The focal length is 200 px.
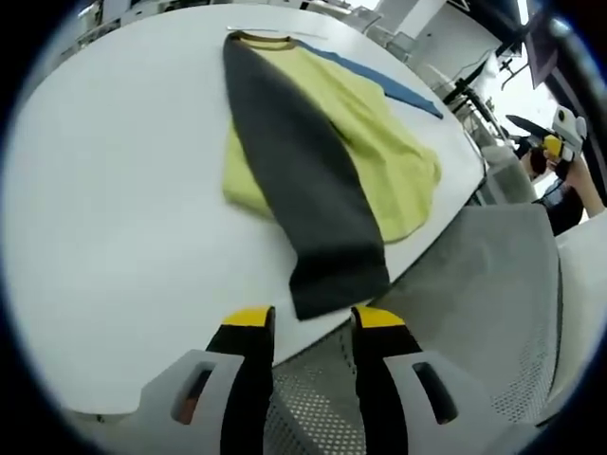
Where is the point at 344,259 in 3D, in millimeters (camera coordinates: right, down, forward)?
(24, 26, 146)

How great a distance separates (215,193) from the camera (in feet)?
0.46

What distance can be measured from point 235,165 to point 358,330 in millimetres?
145

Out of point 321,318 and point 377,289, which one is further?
point 377,289

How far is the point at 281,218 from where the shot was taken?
13.3 centimetres

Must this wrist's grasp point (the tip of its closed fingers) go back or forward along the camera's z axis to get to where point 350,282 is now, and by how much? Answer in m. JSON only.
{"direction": "forward", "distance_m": 0.028}

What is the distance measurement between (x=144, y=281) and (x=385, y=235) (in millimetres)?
205

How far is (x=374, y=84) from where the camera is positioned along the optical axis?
28.6 centimetres

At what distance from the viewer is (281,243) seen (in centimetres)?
14.7

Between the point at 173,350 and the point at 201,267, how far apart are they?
0.212 ft

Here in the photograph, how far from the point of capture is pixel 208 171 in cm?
14.5

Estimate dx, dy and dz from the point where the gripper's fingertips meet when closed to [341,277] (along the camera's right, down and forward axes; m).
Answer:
(0.026, -0.009, 0.026)

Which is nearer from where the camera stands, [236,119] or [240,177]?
[240,177]

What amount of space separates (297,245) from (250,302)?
5.1cm

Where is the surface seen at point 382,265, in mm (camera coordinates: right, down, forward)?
(63, 38, 168)

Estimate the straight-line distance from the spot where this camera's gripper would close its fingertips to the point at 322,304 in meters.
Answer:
0.02

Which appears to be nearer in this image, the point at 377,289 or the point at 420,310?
the point at 377,289

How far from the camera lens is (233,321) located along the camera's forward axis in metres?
0.09

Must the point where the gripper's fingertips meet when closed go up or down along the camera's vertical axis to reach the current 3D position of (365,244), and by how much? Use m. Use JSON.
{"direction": "up", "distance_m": 0.034}

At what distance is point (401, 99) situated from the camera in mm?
352

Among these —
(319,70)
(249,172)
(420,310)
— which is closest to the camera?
(249,172)

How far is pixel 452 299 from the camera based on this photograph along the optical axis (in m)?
0.19

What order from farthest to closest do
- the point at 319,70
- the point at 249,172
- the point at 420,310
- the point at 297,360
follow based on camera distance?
the point at 319,70
the point at 420,310
the point at 249,172
the point at 297,360

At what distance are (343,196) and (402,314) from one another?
13.6 cm

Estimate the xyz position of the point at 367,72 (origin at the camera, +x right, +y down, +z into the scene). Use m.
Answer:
(0.128, -0.345, 0.352)

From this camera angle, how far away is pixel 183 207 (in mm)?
128

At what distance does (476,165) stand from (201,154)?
660 millimetres
